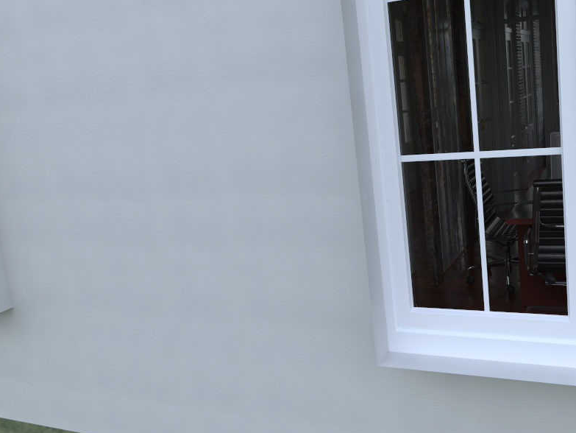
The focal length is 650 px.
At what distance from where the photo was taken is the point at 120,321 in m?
3.28

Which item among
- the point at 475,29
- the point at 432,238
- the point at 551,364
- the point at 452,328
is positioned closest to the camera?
the point at 551,364

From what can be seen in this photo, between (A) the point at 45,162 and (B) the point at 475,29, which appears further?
(B) the point at 475,29

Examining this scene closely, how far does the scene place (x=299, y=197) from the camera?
263cm

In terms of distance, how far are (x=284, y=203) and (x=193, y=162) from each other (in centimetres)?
47

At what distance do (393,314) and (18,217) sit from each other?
2.12 meters

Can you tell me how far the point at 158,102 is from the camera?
2864 millimetres

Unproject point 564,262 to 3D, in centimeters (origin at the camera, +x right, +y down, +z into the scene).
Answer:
(165, 27, 380)

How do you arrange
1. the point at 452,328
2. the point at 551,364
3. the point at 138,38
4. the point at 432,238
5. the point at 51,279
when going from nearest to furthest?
the point at 551,364 < the point at 452,328 < the point at 138,38 < the point at 51,279 < the point at 432,238

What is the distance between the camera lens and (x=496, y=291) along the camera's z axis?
16.1 feet

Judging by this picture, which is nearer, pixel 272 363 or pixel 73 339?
pixel 272 363

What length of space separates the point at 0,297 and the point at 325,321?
1.90 m

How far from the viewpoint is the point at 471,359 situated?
2.28m

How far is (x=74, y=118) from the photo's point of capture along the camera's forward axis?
3121 millimetres

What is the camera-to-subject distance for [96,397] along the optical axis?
3.49 metres

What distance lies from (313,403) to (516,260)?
285 cm

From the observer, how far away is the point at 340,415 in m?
2.78

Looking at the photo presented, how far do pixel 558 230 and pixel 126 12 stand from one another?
265cm

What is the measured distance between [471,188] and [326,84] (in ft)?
9.01

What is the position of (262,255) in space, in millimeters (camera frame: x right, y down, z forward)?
(-105, 167, 2784)

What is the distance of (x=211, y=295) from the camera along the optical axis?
297 cm

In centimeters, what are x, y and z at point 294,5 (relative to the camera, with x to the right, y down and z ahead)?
(3, -80, 245)

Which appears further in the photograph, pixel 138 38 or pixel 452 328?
pixel 138 38
